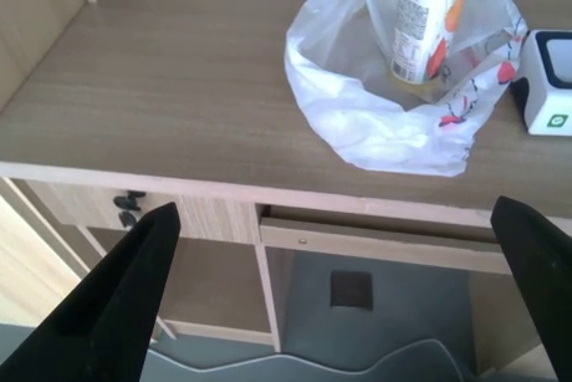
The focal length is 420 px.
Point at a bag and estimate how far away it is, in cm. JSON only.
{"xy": [397, 135], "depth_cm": 39.2}
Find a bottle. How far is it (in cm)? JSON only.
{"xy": [413, 54], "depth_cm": 47.3}
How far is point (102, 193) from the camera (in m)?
0.50
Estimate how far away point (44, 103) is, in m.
0.51
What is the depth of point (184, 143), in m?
0.47
